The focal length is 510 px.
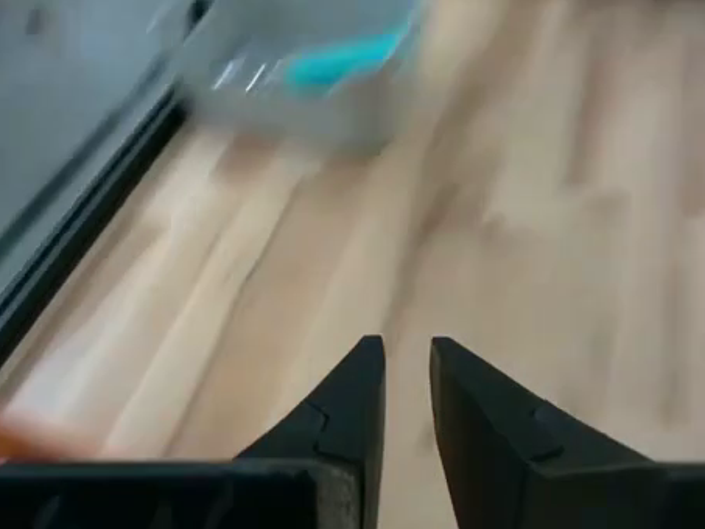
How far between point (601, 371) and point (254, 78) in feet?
1.209

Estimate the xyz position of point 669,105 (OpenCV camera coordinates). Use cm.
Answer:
(25.7, -12.9, 40.1)

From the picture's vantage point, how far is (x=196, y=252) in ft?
1.207

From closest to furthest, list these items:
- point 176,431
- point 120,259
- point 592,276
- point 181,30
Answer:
point 176,431, point 592,276, point 120,259, point 181,30

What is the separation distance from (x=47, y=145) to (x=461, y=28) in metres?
1.744

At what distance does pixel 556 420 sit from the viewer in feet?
0.221

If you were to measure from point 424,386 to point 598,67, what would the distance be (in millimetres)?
328

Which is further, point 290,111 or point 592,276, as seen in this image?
point 290,111

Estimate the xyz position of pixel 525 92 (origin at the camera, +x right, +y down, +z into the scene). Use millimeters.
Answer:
(147, -146, 425)

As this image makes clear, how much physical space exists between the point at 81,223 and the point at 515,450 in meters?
0.383

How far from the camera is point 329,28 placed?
45.7 cm

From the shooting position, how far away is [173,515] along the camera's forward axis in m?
0.035

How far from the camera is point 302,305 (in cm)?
33.5

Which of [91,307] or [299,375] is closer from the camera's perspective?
[299,375]

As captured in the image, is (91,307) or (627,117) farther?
(627,117)

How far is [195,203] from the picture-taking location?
15.50 inches

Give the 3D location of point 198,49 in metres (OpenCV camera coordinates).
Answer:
(-0.132, -0.185, 0.435)

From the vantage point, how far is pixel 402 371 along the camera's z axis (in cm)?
30.3

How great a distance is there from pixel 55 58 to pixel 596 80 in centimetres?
225.8

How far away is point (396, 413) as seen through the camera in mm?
290

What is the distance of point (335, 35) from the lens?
0.459 m

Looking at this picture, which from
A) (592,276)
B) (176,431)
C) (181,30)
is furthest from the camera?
(181,30)

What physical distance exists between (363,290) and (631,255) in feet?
0.589
